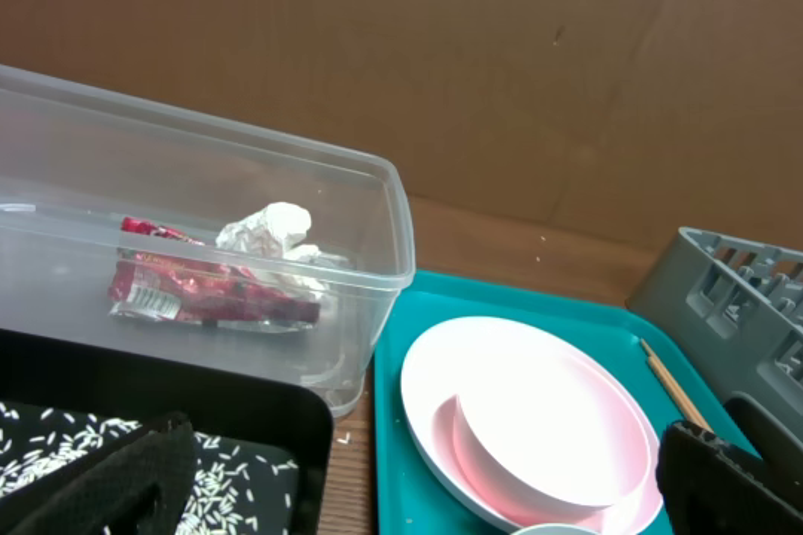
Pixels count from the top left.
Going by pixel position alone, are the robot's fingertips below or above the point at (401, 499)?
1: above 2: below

1: above

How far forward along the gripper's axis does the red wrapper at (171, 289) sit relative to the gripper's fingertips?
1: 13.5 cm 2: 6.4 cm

1: 13.5 cm

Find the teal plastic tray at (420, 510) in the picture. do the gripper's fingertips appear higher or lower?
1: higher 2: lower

1: higher

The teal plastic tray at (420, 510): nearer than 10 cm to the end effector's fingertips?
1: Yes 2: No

2: No

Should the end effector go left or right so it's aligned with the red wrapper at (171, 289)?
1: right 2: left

2: left

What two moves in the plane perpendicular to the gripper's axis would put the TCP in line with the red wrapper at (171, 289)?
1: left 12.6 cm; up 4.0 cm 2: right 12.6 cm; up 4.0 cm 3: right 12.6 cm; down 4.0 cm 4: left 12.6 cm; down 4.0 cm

4: left 12.6 cm; down 4.0 cm

